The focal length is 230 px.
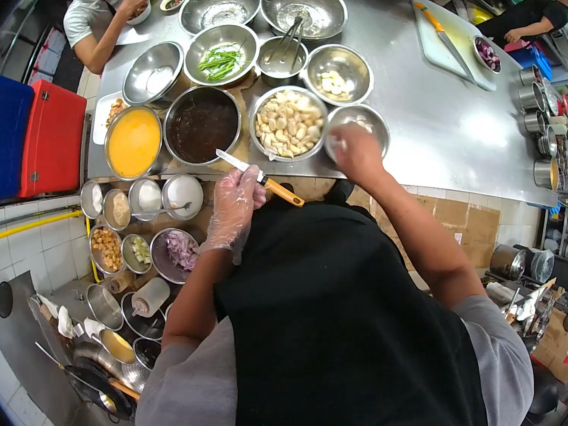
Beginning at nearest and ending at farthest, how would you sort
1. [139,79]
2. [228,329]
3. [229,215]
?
[228,329] → [229,215] → [139,79]

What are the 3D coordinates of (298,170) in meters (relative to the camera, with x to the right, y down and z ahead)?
(0.036, -0.109, 0.584)

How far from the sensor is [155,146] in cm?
45.0

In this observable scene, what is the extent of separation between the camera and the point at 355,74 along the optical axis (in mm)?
500

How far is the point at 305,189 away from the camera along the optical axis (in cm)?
145.8

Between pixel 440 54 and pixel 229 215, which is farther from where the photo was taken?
pixel 440 54

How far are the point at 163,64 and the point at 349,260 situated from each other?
60.3 centimetres

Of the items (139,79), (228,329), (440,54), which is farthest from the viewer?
(440,54)

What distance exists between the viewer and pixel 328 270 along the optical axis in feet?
1.04

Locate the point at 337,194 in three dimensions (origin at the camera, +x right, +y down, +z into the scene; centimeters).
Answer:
(33.1, -11.3, 142.0)

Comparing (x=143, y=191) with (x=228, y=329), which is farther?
(x=143, y=191)

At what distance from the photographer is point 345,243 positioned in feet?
1.01

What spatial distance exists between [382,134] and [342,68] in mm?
205

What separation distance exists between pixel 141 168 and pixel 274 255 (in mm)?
382

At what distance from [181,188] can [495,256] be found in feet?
9.06

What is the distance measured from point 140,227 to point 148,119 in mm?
354

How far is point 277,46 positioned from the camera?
47.1 centimetres

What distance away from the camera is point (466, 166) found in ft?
2.02

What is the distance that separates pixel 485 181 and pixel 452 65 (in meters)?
0.45

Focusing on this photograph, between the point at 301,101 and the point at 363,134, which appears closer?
the point at 363,134

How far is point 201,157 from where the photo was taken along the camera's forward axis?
50.2cm

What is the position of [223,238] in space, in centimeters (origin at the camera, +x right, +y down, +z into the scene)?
(-10.1, 4.2, 38.1)

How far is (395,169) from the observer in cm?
60.3
